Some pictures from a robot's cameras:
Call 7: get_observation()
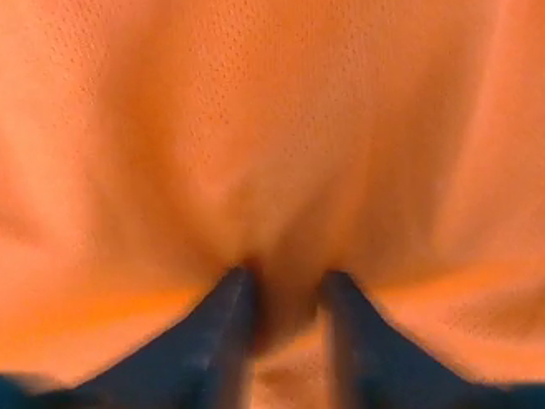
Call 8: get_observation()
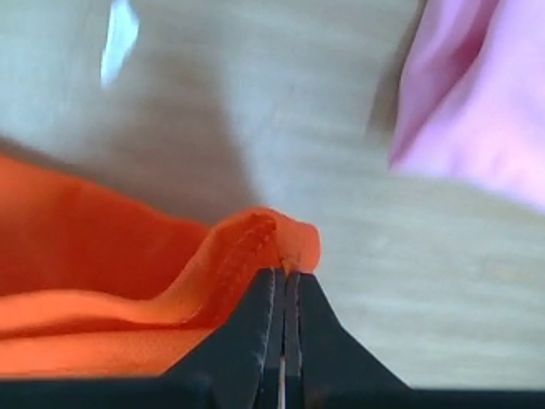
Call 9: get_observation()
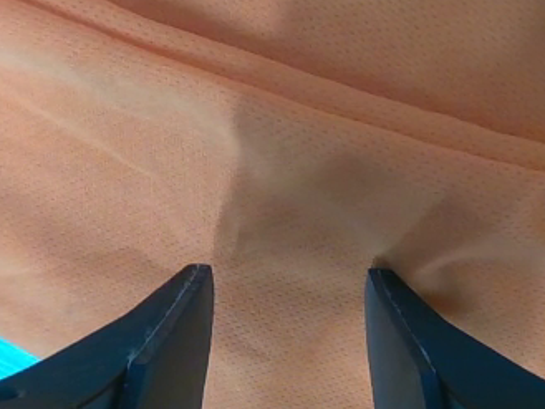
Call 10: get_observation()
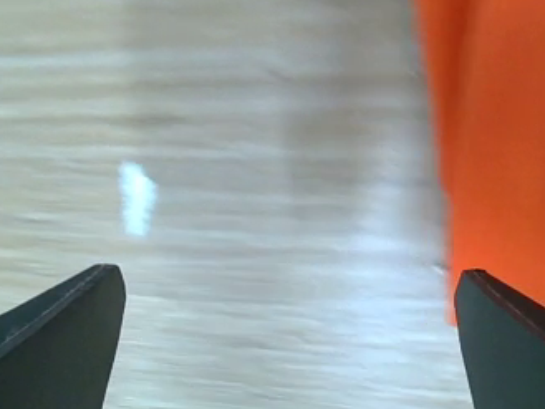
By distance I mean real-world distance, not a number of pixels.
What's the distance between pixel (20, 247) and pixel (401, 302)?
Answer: 0.161 metres.
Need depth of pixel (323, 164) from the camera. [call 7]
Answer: 0.125 metres.
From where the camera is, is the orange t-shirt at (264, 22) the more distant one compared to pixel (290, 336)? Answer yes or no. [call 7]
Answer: No.
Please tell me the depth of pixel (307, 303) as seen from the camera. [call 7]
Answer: 0.140 metres.
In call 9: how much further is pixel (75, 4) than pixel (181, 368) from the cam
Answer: 0.031 metres.
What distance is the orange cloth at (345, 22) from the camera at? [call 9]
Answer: 0.125 metres.
